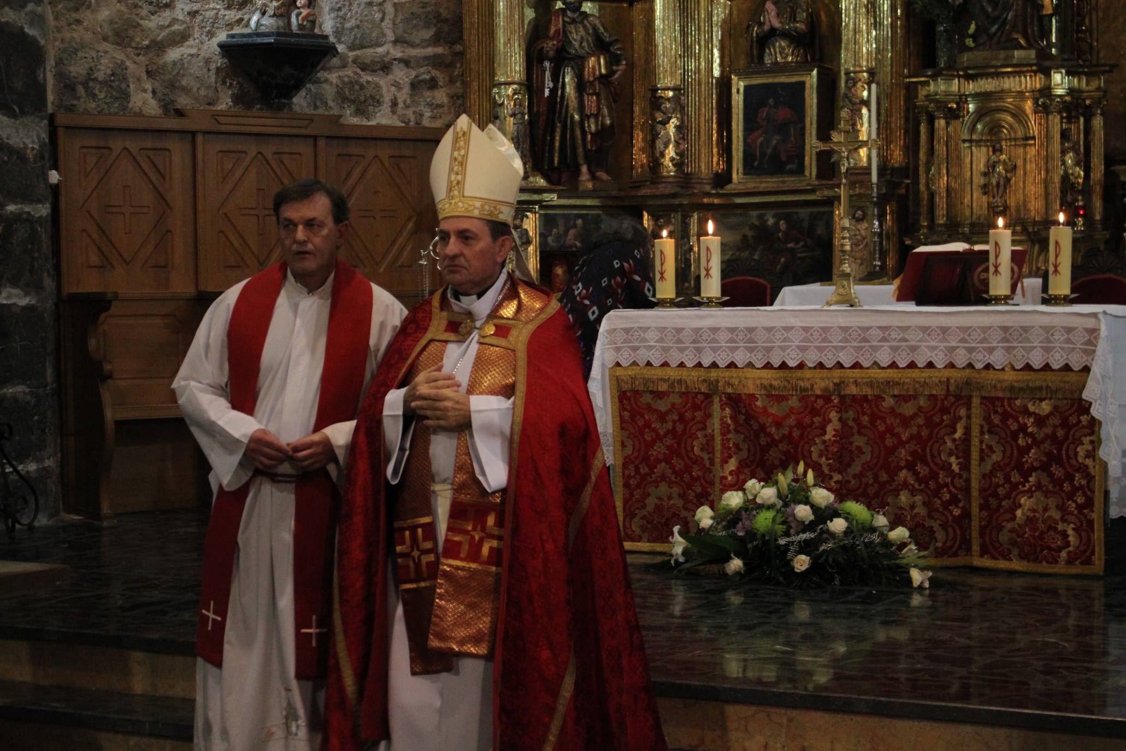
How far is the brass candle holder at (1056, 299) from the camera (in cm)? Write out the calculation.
Edge pixels: (1041, 300), (1070, 300)
Physical size ~ 11.1 cm
Size in pixels = 1070 - 1041 = 29 px
Focal length ~ 1450 px
Depth = focal length * physical size / size in pixels = 1450 * 11.1 / 29 = 555.0 cm
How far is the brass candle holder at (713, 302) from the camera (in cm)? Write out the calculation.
Edge pixels: (692, 297), (729, 299)
Physical size ~ 14.8 cm
Size in pixels = sqrt((729 - 692)**2 + (299 - 297)**2) = 37 px
Depth = focal length * physical size / size in pixels = 1450 * 14.8 / 37 = 580.0 cm
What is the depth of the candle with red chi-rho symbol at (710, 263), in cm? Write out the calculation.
Edge pixels: (710, 219), (711, 299)
Physical size ~ 31.6 cm
Size in pixels = sqrt((711 - 710)**2 + (299 - 219)**2) = 80 px
Depth = focal length * physical size / size in pixels = 1450 * 31.6 / 80 = 572.8 cm
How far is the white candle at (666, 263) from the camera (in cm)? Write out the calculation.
Edge pixels: (666, 235), (666, 299)
Physical size ~ 25.5 cm
Size in pixels = 299 - 235 = 64 px
Depth = focal length * physical size / size in pixels = 1450 * 25.5 / 64 = 577.7 cm
